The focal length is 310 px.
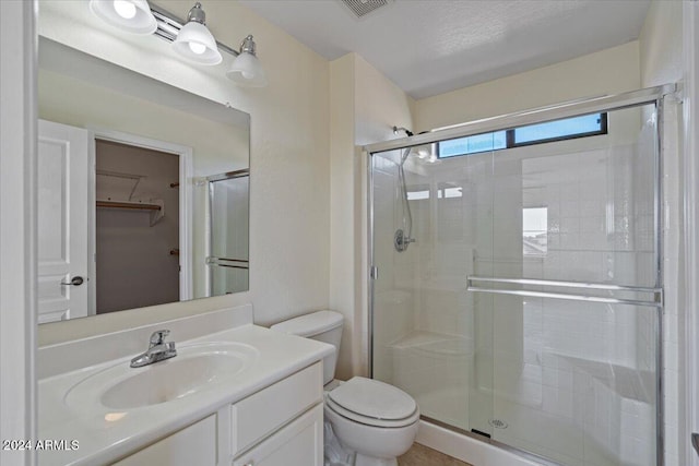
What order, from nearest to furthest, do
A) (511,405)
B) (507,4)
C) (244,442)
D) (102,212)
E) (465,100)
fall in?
(244,442) < (102,212) < (507,4) < (511,405) < (465,100)

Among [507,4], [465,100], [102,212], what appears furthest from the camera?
[465,100]

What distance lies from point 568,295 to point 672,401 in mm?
668

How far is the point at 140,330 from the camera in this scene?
116 cm

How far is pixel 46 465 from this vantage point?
0.60 m

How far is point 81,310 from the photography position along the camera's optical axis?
1.06 meters

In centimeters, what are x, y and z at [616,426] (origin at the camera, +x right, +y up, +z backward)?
(141, -102, -164)

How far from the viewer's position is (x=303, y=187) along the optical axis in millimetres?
1908

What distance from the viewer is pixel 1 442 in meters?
0.32

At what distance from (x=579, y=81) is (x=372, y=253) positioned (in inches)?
70.7

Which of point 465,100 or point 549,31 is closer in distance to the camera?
point 549,31

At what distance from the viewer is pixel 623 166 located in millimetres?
1775

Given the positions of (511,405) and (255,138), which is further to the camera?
(511,405)

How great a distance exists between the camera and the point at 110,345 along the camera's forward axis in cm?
108

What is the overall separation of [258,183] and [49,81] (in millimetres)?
834

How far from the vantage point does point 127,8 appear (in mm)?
1093

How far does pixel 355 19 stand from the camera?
1.69 metres

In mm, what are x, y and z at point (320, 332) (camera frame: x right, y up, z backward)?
(-157, -540, -1681)

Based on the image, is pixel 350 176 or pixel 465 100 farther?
pixel 465 100

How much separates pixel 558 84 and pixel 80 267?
2842 mm

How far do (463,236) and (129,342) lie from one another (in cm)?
199

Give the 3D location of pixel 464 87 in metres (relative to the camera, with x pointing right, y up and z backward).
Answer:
(0.93, 1.17, -2.50)

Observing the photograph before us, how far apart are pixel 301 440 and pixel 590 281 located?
189 centimetres
